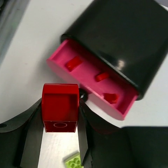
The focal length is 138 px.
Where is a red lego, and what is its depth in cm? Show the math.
Location: (60, 111)
Endpoints: (41, 107), (78, 107)
Span in pixels = 78 − 41 = 37 px
True span ≈ 3.3 cm
Depth = focal length × true span ÷ span in pixels = 138 × 3.3 ÷ 37 = 12.3 cm
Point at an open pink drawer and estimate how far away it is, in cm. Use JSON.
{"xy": [60, 70], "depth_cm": 24.7}
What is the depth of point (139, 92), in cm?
24.2
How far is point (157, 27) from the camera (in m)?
0.270
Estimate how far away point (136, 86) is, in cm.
23.8
